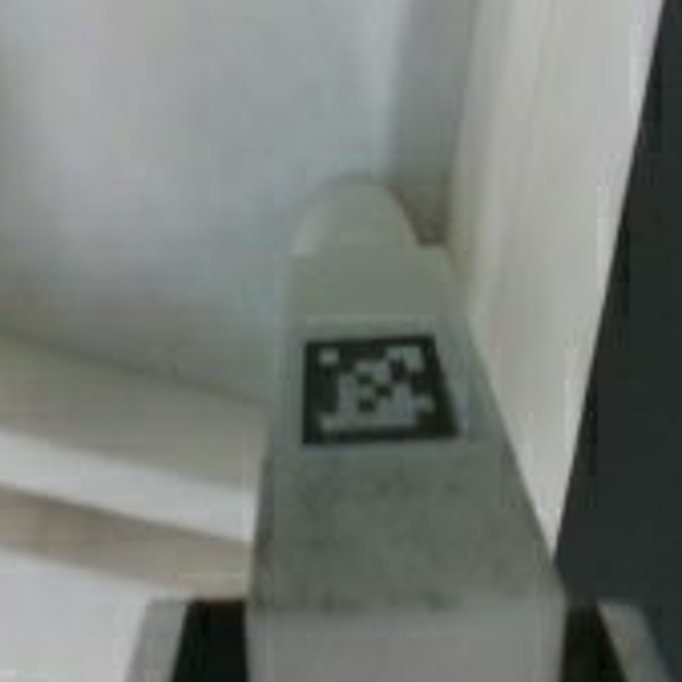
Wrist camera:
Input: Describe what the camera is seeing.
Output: A long pale block with a rounded far end and a square black-and-white marker on top extends away from the camera. Around it are plain white and off-white surfaces, with pale ledges on the left and a dark grey area along the right side.
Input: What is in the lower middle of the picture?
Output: A pale block with a square black-and-white marker
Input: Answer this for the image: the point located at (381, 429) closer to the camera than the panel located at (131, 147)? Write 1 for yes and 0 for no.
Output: 1
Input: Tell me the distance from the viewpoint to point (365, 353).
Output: 0.089 meters.
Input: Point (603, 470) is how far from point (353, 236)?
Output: 0.083 meters.
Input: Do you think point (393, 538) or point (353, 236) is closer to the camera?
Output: Point (393, 538).
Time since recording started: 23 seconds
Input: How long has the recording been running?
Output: The recording has been running for 23 seconds.
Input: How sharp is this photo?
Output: Soft and rather blurry
